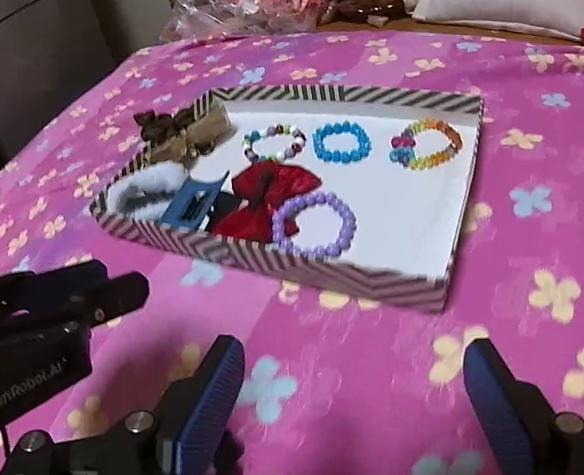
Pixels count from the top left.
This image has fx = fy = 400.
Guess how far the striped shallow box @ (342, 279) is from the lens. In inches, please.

9.4 in

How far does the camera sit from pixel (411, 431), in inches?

7.1 in

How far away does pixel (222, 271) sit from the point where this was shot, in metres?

0.297 m

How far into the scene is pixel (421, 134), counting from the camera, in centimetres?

35.8 cm

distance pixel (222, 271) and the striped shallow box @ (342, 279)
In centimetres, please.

10.2 cm

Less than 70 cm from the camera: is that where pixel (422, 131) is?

yes

